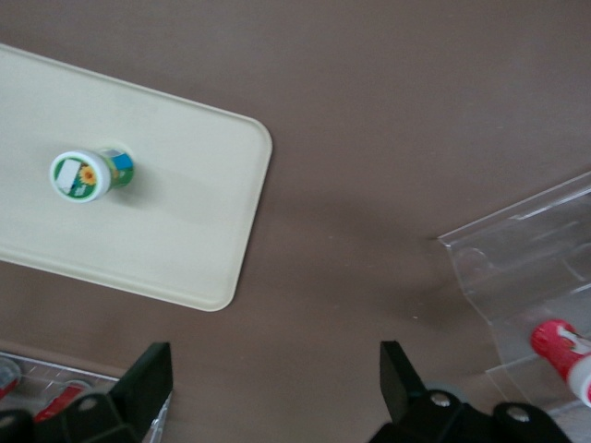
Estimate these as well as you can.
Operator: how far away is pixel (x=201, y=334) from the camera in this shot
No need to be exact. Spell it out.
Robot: fifty-two centimetres
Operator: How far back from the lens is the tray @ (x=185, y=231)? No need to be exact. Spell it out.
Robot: forty-seven centimetres
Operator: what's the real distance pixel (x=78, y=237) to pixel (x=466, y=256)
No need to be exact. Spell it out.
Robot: fifty-three centimetres
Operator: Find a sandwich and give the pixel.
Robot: not in view
